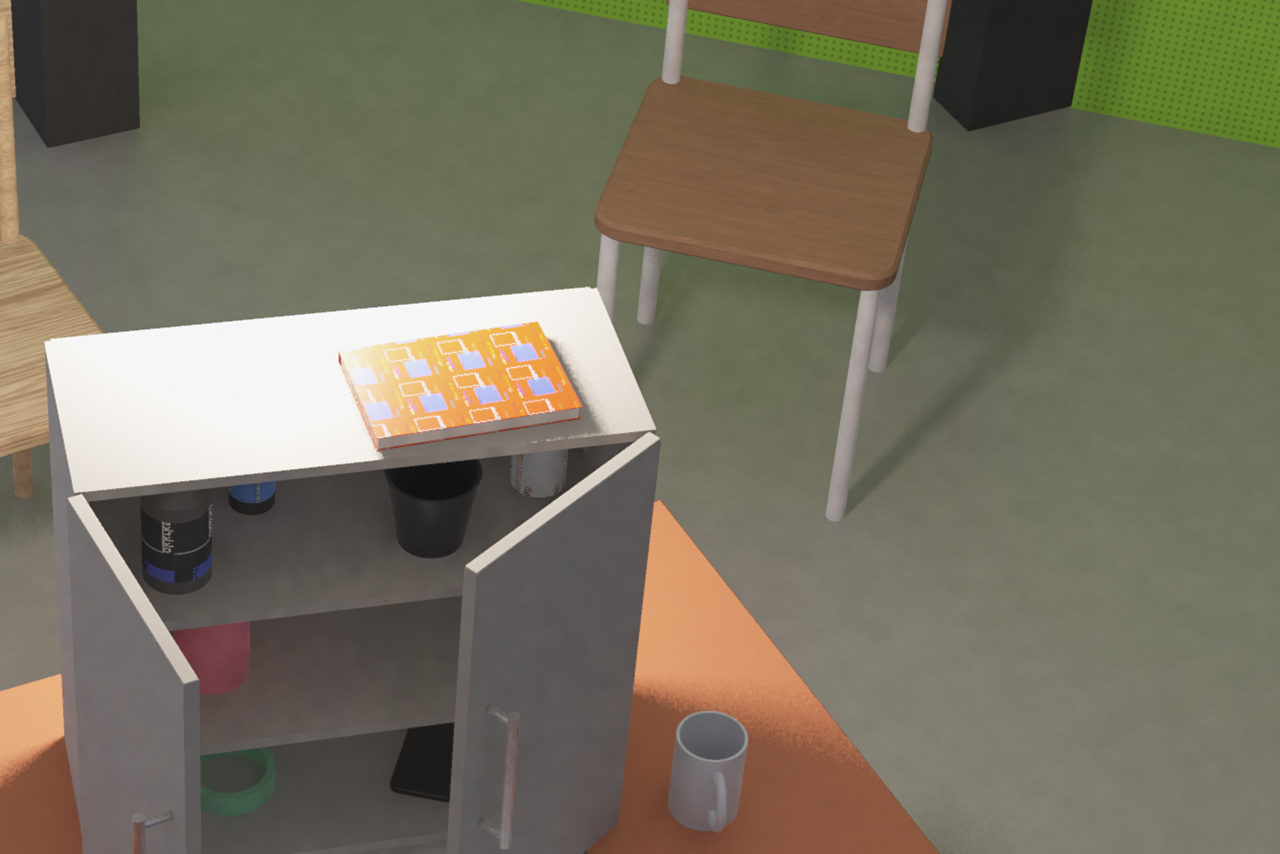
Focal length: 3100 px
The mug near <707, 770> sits 305 centimetres from the camera.
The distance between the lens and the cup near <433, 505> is 282 centimetres.
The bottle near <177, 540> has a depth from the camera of 277 centimetres.
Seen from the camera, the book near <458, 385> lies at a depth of 280 centimetres.
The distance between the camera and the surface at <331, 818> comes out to 306 centimetres.
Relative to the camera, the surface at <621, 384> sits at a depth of 284 centimetres.
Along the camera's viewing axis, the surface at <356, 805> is 308 centimetres out.
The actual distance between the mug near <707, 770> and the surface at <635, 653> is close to 18 centimetres.
